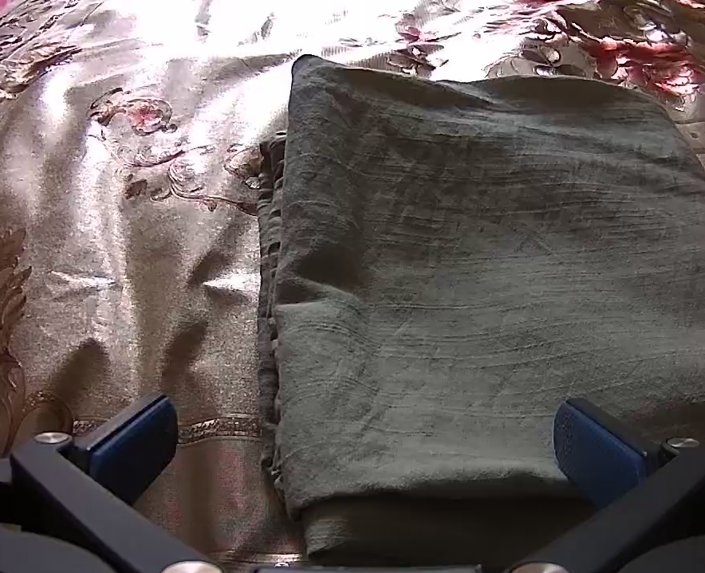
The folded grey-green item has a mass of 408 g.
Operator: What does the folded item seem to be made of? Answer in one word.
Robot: Fabric
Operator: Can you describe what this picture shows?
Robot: A folded grey-green cloth lies on a shiny, flower-patterned cover, with two blue-tipped gripper fingers reaching in from the bottom corners.
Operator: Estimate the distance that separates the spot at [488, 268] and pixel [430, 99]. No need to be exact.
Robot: About 9 cm apart.
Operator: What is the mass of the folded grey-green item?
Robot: The folded grey-green item has a mass of 408 g.
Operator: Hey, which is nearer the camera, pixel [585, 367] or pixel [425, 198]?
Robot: It looks like pixel [585, 367] is nearer.
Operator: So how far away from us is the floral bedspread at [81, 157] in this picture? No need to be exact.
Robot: Maybe 29 cm.
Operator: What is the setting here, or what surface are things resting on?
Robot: A shiny floral cover
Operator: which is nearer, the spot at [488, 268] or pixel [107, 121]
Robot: The nearer one is the spot at [488, 268].
